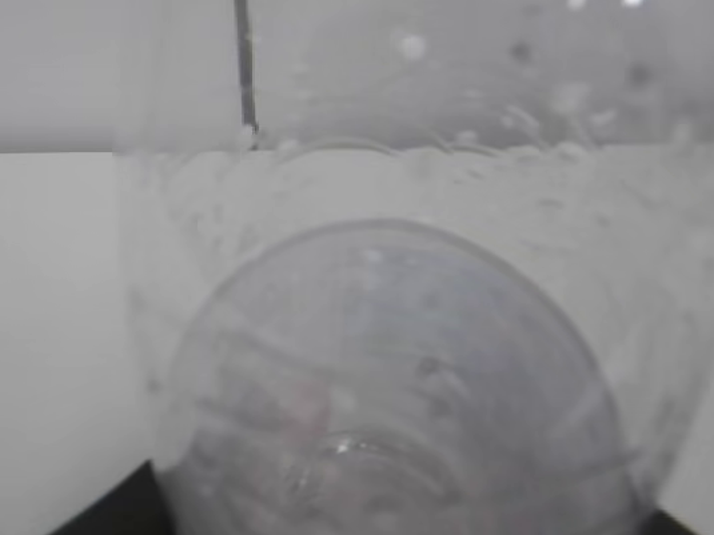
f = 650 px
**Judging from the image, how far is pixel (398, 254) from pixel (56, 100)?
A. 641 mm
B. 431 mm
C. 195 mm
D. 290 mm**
C. 195 mm

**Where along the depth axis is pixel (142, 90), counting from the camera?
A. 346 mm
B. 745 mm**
A. 346 mm

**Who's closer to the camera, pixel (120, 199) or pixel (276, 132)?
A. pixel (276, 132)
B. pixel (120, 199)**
B. pixel (120, 199)

